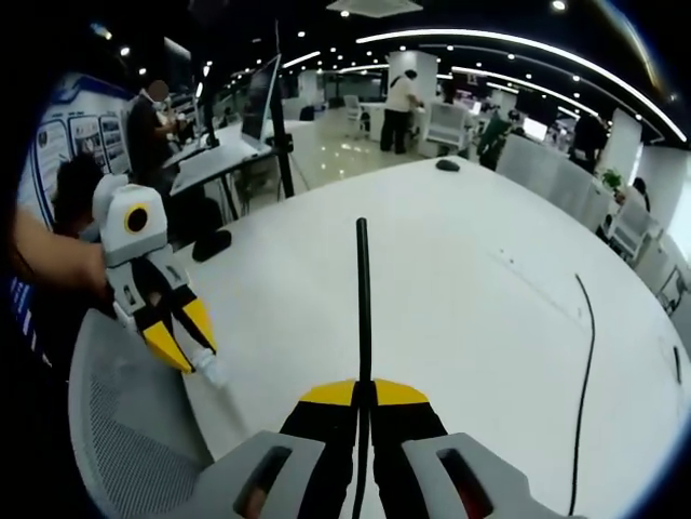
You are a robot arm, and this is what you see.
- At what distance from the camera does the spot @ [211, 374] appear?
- Roughly 5.3 in from the viewpoint.
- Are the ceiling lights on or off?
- They are on.
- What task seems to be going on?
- Two hand-held grippers seem to be handling a black cable and a small clear object over a white table.
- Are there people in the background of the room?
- Yes, several people.
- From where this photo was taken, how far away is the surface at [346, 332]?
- Looks like 11.8 in.
